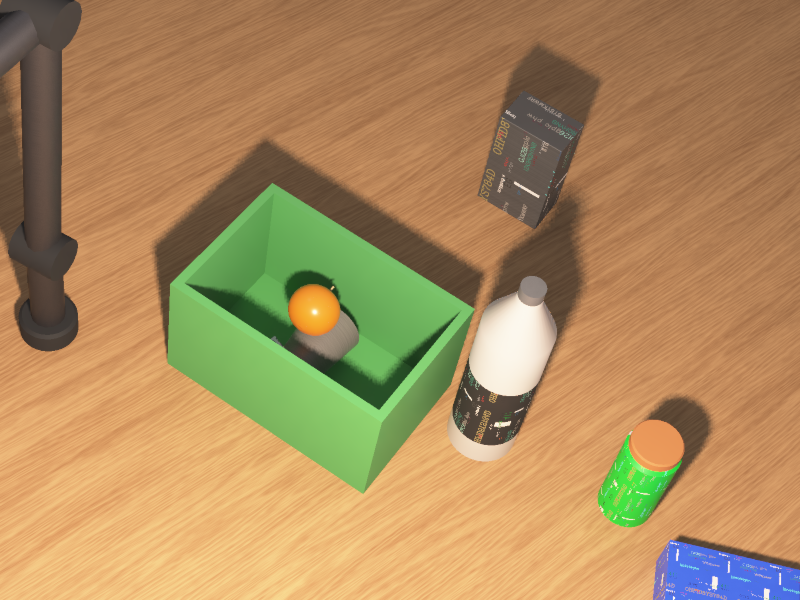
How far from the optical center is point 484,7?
236.5cm

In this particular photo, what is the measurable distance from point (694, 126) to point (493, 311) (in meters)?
0.714

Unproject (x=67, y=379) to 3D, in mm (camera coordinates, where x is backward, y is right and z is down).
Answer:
(-1874, -410, 98)

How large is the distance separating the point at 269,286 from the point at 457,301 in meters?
0.300

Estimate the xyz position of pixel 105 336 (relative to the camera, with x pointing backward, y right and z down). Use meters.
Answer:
(-1.918, -0.371, 0.046)

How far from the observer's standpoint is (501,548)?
1.824m

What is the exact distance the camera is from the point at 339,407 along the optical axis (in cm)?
173.5

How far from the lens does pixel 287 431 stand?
184.5 centimetres

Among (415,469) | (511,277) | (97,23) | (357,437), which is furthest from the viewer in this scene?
(97,23)

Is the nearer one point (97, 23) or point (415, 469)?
point (415, 469)

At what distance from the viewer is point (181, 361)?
1.883 metres

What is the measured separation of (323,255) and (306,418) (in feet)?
0.728

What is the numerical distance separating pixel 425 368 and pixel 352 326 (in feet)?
0.578

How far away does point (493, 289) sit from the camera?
2048 mm

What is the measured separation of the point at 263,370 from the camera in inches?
70.06

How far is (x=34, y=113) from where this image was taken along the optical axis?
1.579 m

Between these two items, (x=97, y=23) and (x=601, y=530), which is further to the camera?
(x=97, y=23)
